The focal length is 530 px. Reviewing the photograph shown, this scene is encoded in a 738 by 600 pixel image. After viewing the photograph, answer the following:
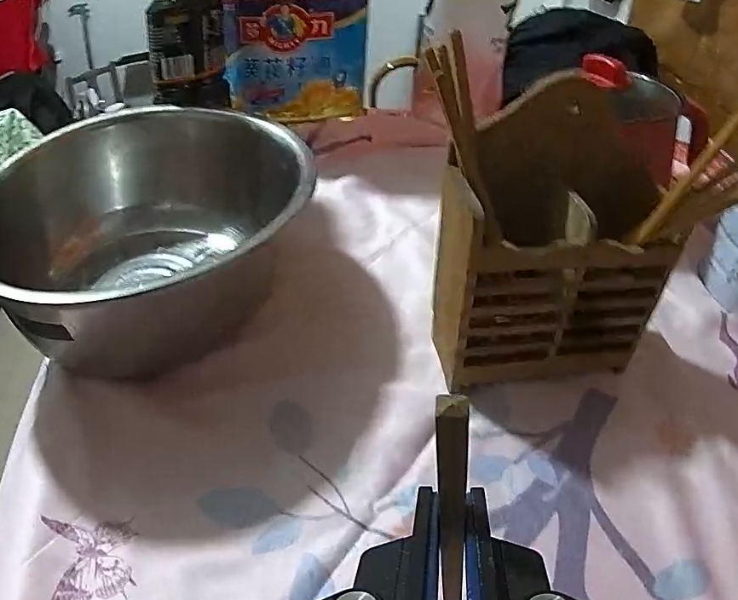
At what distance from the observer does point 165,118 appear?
443 millimetres

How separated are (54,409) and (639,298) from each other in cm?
41.0

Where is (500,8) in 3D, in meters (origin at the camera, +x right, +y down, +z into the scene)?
(0.126, -0.318, 0.490)

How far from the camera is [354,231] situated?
1.610ft

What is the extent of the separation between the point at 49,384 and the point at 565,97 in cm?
39.7

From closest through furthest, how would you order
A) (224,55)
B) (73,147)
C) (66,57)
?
(73,147) < (224,55) < (66,57)

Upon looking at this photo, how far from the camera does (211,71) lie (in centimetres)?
45.2

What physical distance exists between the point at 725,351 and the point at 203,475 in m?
0.428

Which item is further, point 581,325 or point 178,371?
point 178,371

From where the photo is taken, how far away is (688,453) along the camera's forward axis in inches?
11.99

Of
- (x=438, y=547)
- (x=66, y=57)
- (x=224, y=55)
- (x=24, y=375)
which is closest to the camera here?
(x=438, y=547)

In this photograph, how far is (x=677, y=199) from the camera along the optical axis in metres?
0.261

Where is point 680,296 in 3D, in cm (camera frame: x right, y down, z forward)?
(29.1, -1.1, 43.4)

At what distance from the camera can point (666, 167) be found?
1.538 ft

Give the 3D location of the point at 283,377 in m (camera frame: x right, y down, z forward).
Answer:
(-0.060, 0.052, 0.357)

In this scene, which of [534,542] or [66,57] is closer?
[534,542]

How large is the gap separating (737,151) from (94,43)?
9.060ft

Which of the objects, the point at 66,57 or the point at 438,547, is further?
the point at 66,57

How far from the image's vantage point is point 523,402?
1.119 ft

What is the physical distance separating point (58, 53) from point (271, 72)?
2536mm

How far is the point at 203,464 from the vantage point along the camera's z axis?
0.304m

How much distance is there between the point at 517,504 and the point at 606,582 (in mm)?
72

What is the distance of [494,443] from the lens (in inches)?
12.48
